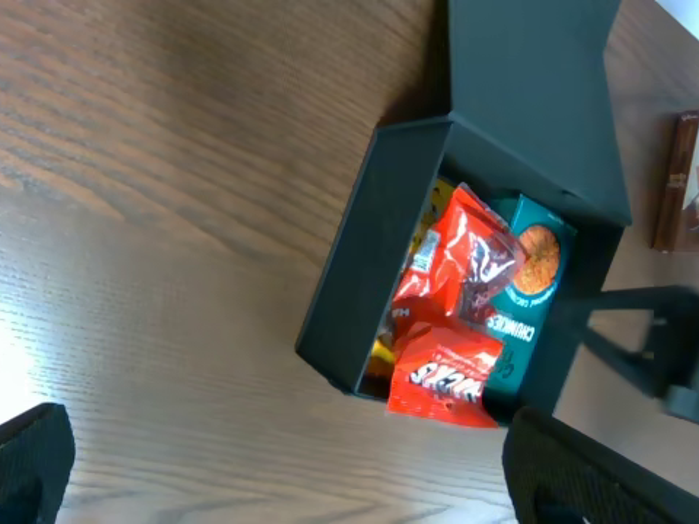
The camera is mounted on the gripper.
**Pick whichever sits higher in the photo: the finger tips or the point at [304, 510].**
The finger tips are higher in the photo.

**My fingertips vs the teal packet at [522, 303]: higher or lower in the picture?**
In the picture, the fingertips appear lower than the teal packet at [522, 303].

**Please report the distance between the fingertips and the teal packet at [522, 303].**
That's about 34.6 centimetres.

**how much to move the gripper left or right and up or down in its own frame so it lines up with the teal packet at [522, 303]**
It's 19.3 centimetres right and 12.6 centimetres down in the gripper's frame.

